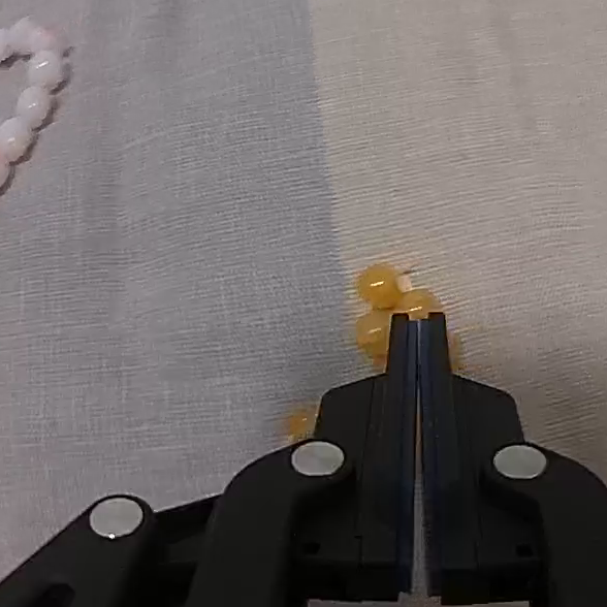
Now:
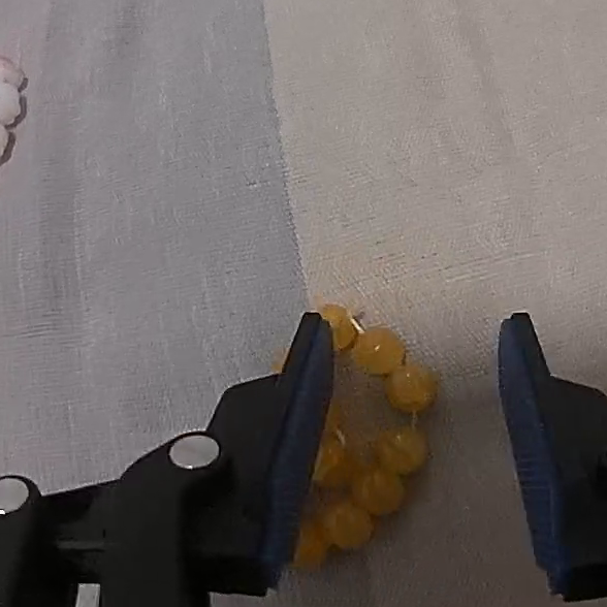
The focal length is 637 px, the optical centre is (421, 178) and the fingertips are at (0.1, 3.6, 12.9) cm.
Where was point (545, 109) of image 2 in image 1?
[574, 104]
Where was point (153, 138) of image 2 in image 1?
[198, 115]
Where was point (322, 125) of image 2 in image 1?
[365, 110]
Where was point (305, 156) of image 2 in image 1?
[347, 139]
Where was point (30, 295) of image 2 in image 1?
[72, 254]
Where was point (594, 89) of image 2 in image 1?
out of view
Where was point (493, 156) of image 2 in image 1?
[526, 146]
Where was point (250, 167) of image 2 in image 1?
[293, 149]
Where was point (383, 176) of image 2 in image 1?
[422, 159]
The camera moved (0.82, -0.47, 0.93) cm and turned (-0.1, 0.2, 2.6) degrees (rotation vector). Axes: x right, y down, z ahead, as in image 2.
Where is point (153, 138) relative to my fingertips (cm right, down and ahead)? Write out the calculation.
Same point in image 1: (198, 115)
Lens distortion: too large to triangulate
Depth ≈ 15.4 cm
Right of the camera ≈ -6.9 cm
Down from the camera ≈ -1.0 cm
From the fingertips = (right, down, depth) − fingertips = (-6.9, -1.0, 15.4) − (0.1, 3.6, 12.9) = (-7.0, -4.6, 2.5) cm
Between the fingers? no
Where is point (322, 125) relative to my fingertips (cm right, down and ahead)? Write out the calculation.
Same point in image 1: (365, 110)
Lens distortion: small
Without the rotation = (365, 110) rotated by (0.1, -0.2, -2.6) degrees = (360, 112)
Disparity in x = 360 − 322 = 38 px
Pixels from centre = 360 − 421 = -61 px
Depth = (focal length × move right − pixels from centre × move ahead) / disparity = (637 × 0.82 − (-61) × 0.93) / 38 = (522.34 − (-56.73)) / 38 = 579.07 / 38 = 15.2 cm
Right of the camera = (x − centre x) × depth / focal length = (322 − 421) × 15.2 / 637 = -2.4 cm
Down from the camera = (y − centre y) × depth / focal length = (125 − 178) × 15.2 / 637 = -1.3 cm
From the fingertips = (right, down, depth) − fingertips = (-2.4, -1.3, 15.2) − (0.1, 3.6, 12.9) = (-2.5, -4.9, 2.3) cm
Between the fingers? no
